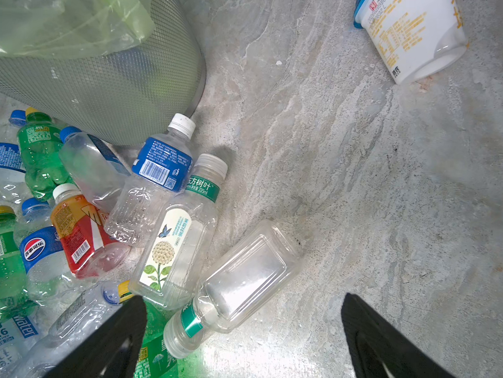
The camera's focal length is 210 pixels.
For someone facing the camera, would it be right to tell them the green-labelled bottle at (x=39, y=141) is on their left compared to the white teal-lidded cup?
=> no
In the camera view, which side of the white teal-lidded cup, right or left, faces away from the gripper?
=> right
